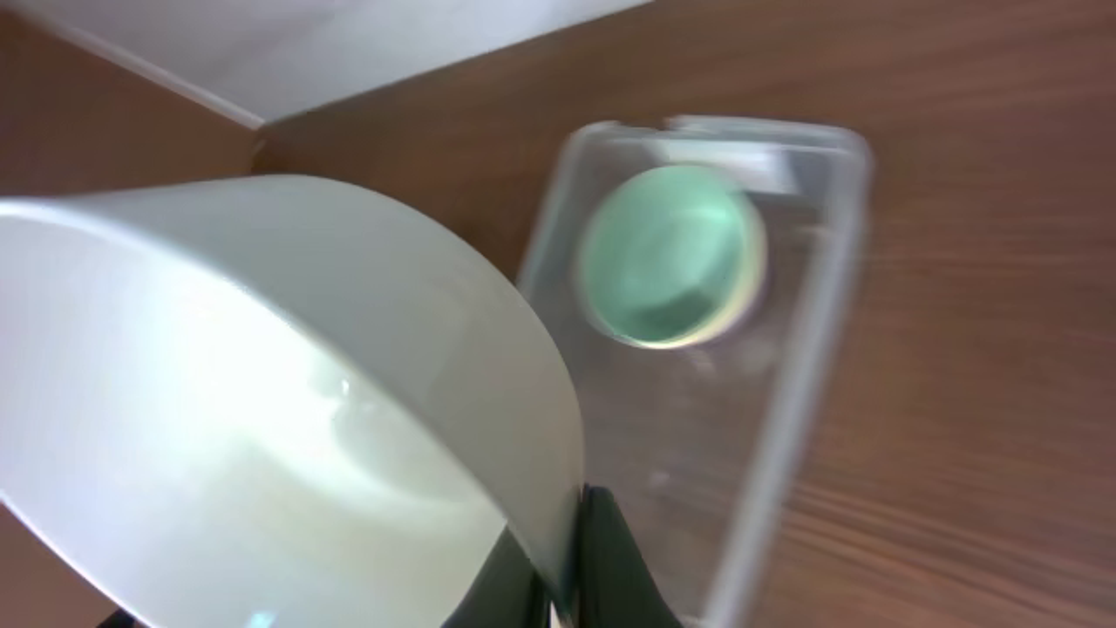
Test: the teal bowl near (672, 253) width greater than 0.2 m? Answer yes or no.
No
